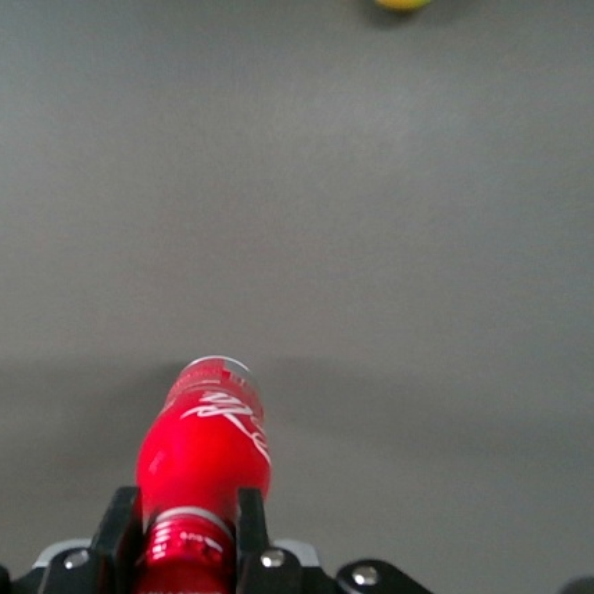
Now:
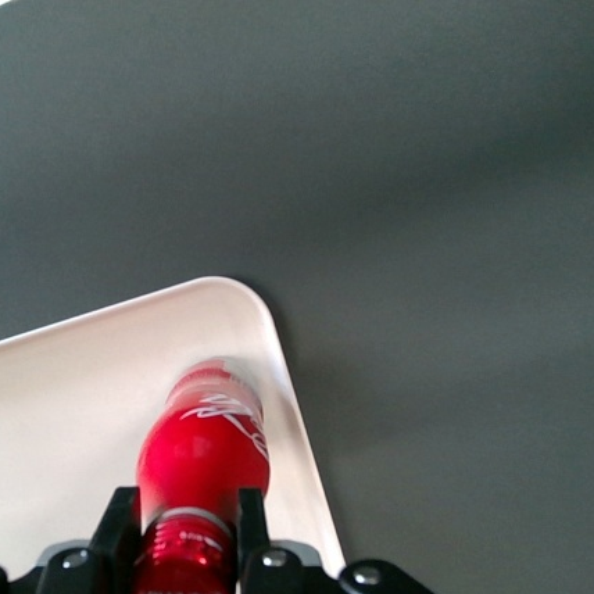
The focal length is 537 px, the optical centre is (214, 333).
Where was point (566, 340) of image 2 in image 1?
[96, 125]
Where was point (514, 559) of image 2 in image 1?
[10, 290]
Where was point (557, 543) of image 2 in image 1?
[46, 287]
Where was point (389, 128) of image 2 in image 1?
out of view
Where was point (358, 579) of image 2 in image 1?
on the gripper
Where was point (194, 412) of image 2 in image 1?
moved
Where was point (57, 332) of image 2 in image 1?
out of view
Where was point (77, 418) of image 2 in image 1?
out of view
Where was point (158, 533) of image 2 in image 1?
moved
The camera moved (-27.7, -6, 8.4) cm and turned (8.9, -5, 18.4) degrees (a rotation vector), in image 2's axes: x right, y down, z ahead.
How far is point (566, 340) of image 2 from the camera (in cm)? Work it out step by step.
Same point in image 1: (96, 125)
Lens distortion: small
Without the rotation = (96, 125) rotated by (-8.9, 5, -18.4) degrees = (104, 255)
Parallax in x = 104 - 566 = -462 px
Pixels from centre = 104 - 214 = -110 px
Depth = (focal length * move right - pixels from centre * move ahead) / parallax = (537 * (-27.7) - (-110) * 8.4) / (-462) = (-14874.9 - (-924)) / (-462) = -13950.9 / (-462) = 30.2 cm
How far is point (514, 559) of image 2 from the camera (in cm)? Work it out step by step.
Same point in image 1: (10, 290)
Lens distortion: small
Without the rotation = (10, 290) rotated by (-8.9, 5, -18.4) degrees = (70, 430)
Parallax in x = 70 - 514 = -444 px
Pixels from centre = 70 - 214 = -144 px
Depth = (focal length * move right - pixels from centre * move ahead) / parallax = (537 * (-27.7) - (-144) * 8.4) / (-444) = (-14874.9 - (-1209.6)) / (-444) = -13665.3 / (-444) = 30.8 cm
